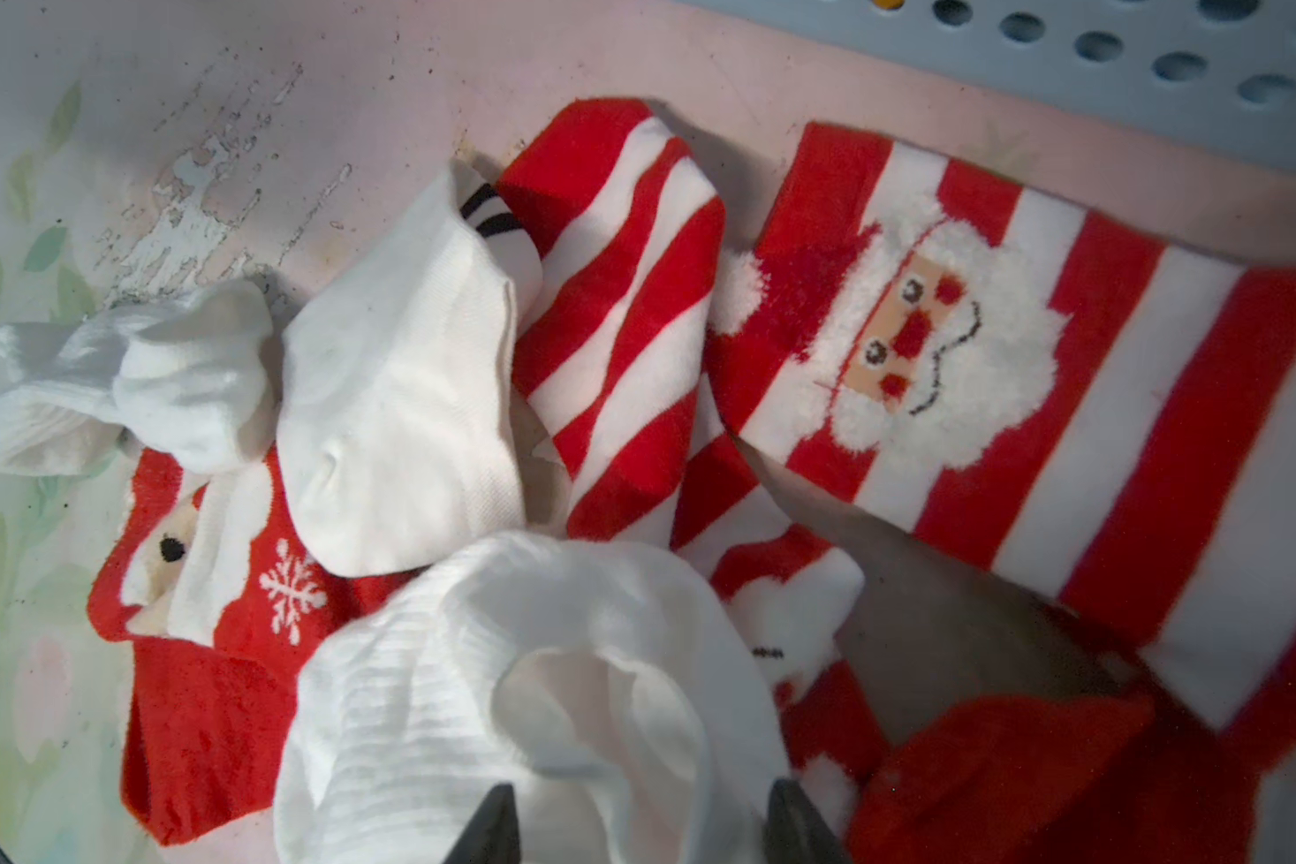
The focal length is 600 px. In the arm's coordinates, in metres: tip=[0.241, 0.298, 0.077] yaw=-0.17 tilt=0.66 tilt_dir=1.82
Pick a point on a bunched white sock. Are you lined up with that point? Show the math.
Bunched white sock: at (506, 696)
Where the gripper would land if lowered vertically: (630, 806)
Error right in the picture ~ -0.020 m
Error up in the picture ~ 0.015 m
Picture right, in the arm's axes = (cos(yaw), sin(yaw)) = (cos(-0.17), sin(-0.17)) = (0.986, -0.169)
Picture up, in the arm's axes = (-sin(yaw), cos(yaw)) = (0.169, 0.986)
Move = error right * picture right + error up * picture up = -0.020 * (0.986, -0.169) + 0.015 * (0.169, 0.986) = (-0.017, 0.018) m
New position = tip + move = (0.241, 0.298) + (-0.017, 0.018) = (0.224, 0.316) m
Distance to move = sqrt((-0.017)**2 + 0.018**2) = 0.025 m
Lined up (within 0.02 m)? 0.025 >= 0.02, so no
